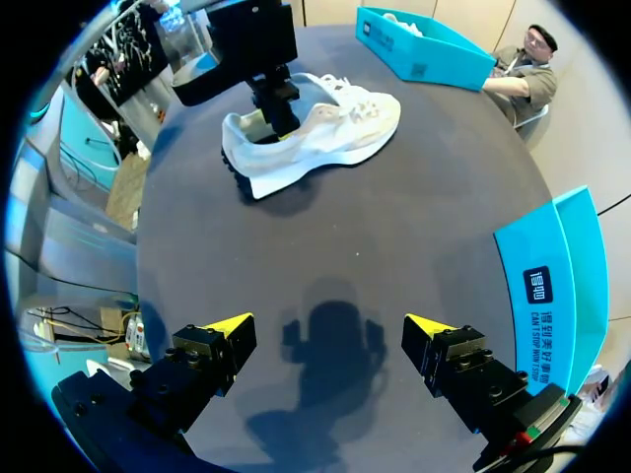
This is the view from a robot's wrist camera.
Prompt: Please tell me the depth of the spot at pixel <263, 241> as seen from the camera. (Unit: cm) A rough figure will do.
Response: 28 cm

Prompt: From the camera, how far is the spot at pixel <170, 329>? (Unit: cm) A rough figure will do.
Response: 24 cm

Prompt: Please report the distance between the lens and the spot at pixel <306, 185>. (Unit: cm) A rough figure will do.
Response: 30 cm

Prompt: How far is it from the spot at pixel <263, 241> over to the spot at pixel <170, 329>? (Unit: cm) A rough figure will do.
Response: 22 cm

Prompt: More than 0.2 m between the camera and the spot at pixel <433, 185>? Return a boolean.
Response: true

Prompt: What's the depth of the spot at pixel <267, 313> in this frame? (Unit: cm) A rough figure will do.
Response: 25 cm

